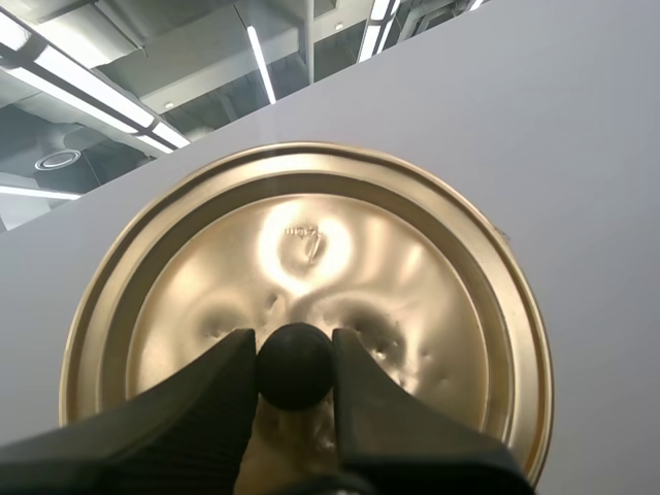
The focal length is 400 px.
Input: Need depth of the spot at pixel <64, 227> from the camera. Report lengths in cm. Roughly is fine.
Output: 17 cm.
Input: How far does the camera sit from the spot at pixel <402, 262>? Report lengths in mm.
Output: 145 mm.
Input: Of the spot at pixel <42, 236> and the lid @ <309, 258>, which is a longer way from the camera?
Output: The spot at pixel <42, 236>.
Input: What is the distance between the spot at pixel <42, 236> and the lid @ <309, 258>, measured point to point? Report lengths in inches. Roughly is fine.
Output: 5 in.
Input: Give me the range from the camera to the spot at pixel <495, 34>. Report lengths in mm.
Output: 197 mm.
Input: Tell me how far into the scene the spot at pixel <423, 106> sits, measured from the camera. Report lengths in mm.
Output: 186 mm.
